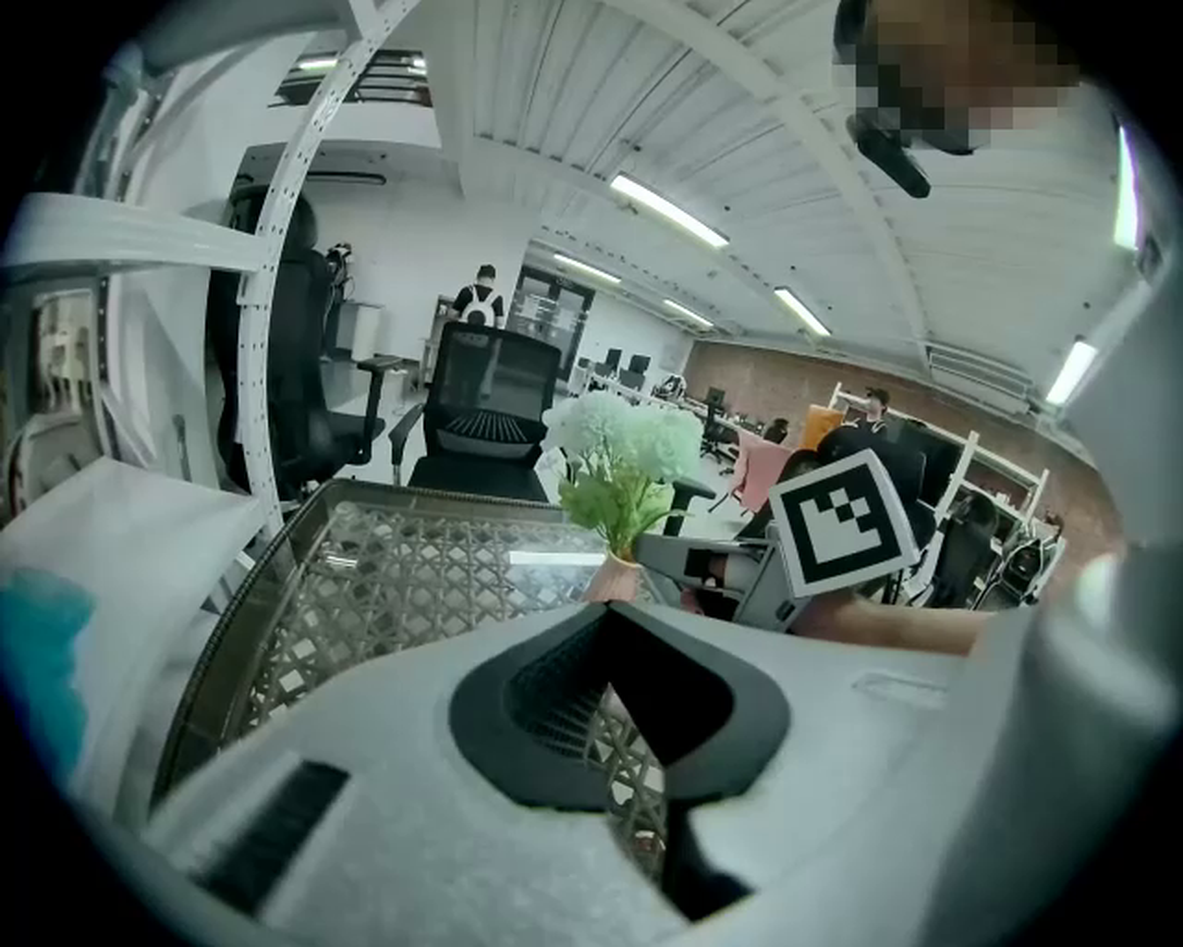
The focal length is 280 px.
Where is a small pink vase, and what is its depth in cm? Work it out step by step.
Location: (618, 579)
Edge pixels: (592, 577), (638, 577)
Size in the image = 638 - 592 = 46 px
Physical size ≈ 4.9 cm
Depth = focal length · physical size / size in the image = 280 · 4.9 / 46 = 29.8 cm
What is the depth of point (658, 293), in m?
4.478
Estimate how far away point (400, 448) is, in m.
0.646
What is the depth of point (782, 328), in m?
4.100
